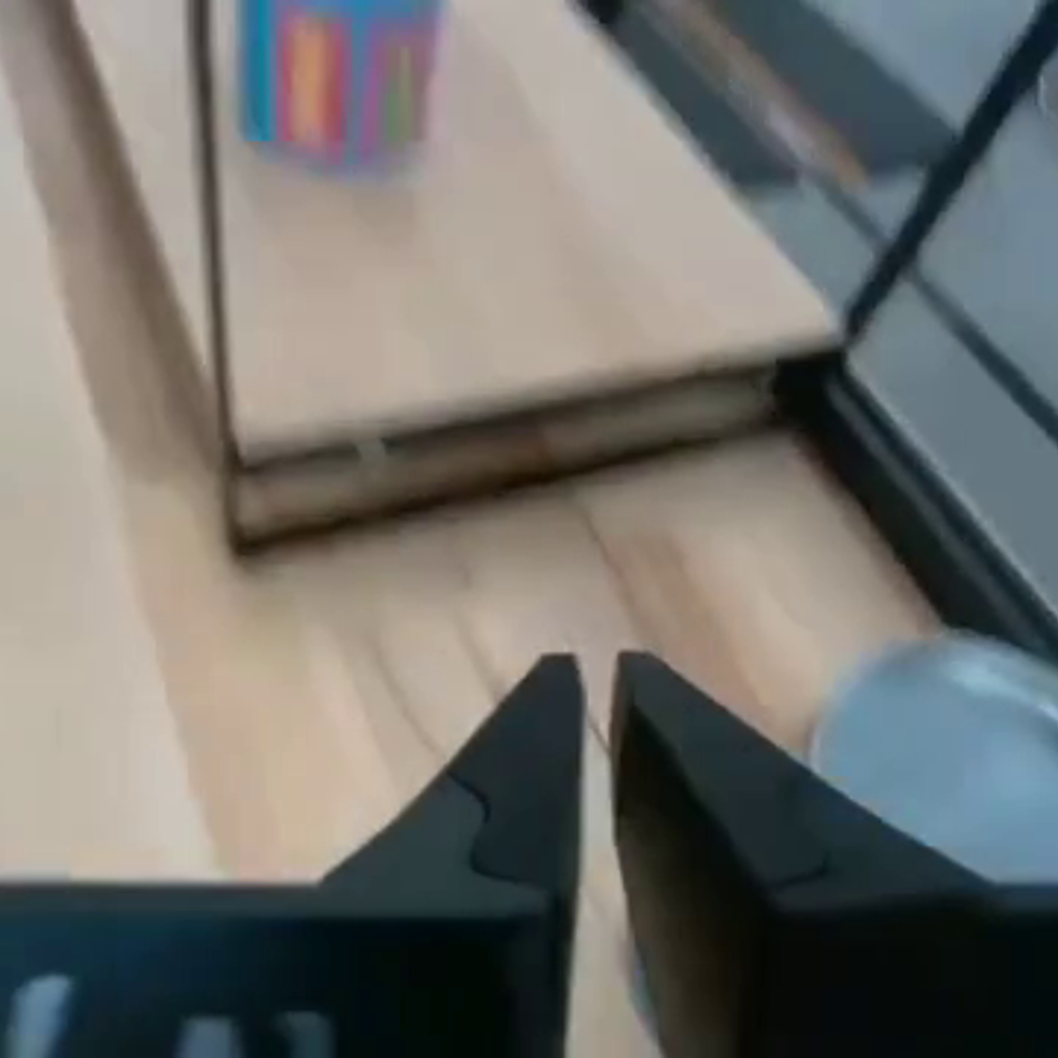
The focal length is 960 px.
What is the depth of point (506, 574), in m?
0.280
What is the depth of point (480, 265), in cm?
29.2
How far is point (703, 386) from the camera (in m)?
0.300
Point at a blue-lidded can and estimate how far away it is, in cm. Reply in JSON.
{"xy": [333, 54], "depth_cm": 28.1}
